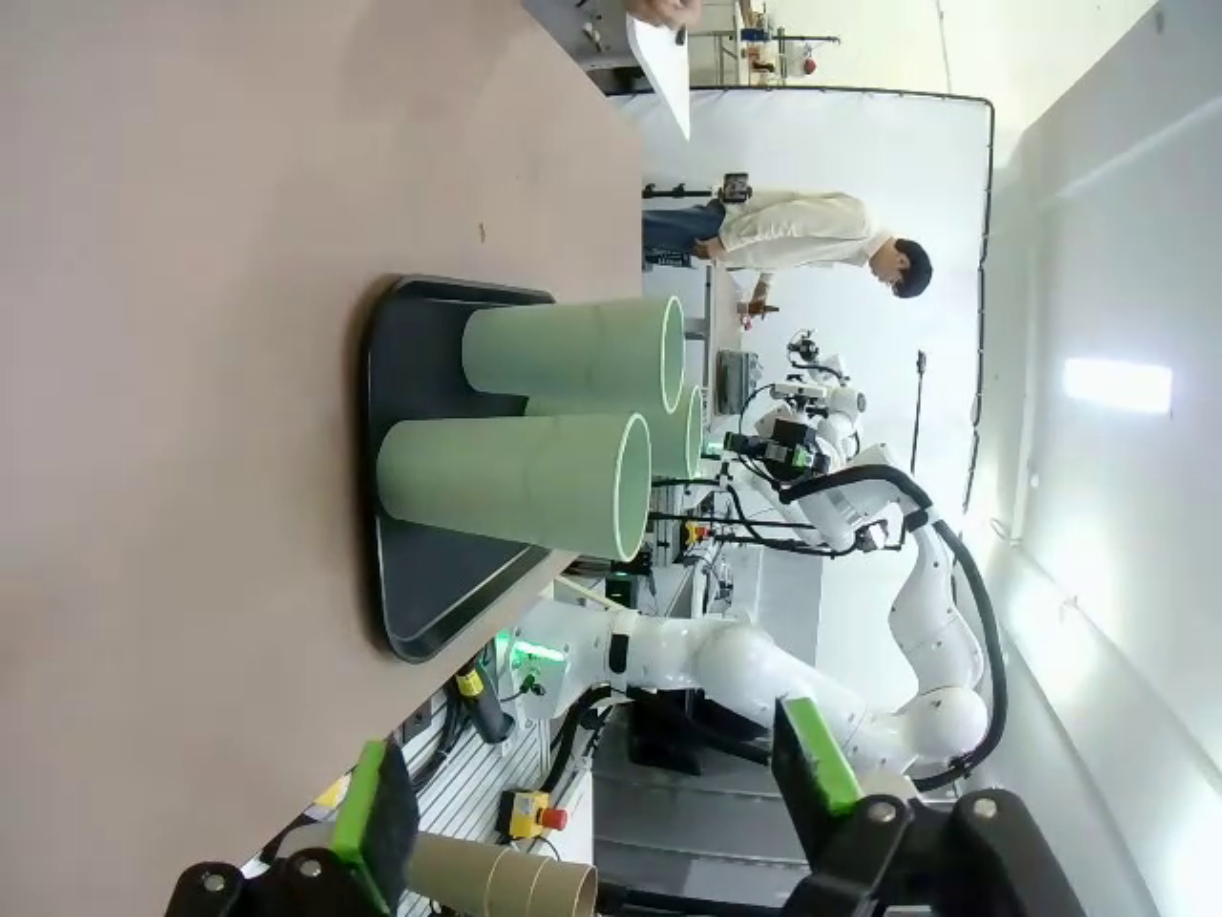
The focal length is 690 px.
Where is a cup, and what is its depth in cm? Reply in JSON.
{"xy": [548, 482], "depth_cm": 35.9}
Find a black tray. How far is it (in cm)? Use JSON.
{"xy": [434, 577], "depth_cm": 49.2}
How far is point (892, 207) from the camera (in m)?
3.090
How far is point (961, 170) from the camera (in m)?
2.978
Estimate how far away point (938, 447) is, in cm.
328.1
